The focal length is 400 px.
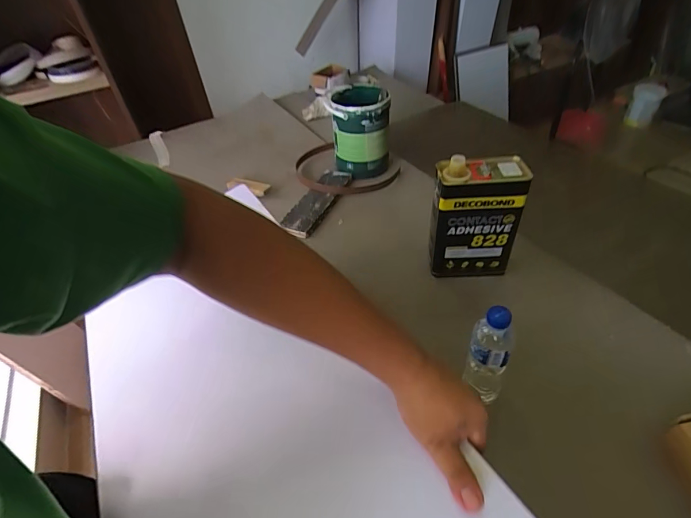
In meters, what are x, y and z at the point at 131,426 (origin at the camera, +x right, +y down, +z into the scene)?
(-0.307, 0.240, 0.570)

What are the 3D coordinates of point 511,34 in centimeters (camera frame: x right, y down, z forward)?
(94.6, -127.7, 226.0)

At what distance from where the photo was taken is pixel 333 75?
162.0 centimetres

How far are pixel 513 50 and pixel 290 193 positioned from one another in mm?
1598

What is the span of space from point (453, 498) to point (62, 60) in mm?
2006

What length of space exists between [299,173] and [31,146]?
39.53 inches

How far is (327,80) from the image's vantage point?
1697mm

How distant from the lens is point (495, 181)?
728 millimetres

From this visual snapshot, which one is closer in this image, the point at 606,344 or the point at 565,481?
the point at 565,481

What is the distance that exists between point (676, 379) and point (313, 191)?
894 mm

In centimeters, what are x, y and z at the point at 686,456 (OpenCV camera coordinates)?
(48.4, 28.1, 56.5)

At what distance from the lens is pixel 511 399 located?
718mm

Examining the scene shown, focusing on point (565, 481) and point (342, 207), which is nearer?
point (565, 481)

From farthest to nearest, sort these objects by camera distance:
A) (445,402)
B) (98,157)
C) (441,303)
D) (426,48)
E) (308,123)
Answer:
(426,48), (308,123), (441,303), (445,402), (98,157)

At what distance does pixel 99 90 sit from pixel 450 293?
1604 mm

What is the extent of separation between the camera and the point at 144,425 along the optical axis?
0.560 m

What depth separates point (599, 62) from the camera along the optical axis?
1.906m

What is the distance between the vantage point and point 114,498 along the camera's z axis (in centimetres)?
41.6

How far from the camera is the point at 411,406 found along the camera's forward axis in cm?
35.8

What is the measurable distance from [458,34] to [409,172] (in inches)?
40.57

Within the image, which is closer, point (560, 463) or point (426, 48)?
point (560, 463)

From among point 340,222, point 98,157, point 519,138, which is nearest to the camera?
point 98,157

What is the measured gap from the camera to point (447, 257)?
83.1cm
